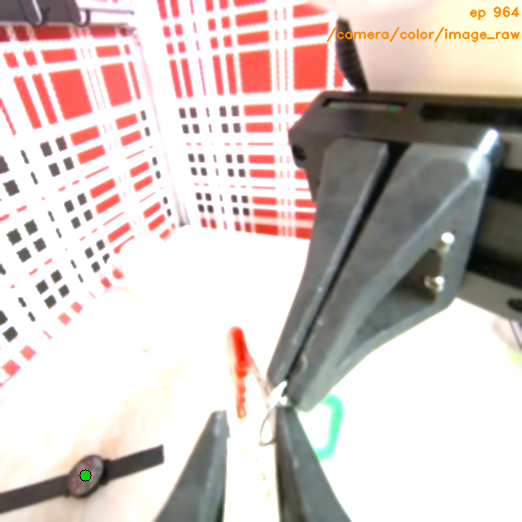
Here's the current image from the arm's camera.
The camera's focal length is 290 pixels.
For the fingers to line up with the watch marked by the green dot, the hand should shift nineteen centimetres to the left.
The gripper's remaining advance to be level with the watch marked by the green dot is fourteen centimetres.
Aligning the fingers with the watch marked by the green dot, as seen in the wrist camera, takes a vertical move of twenty-eight centimetres down.
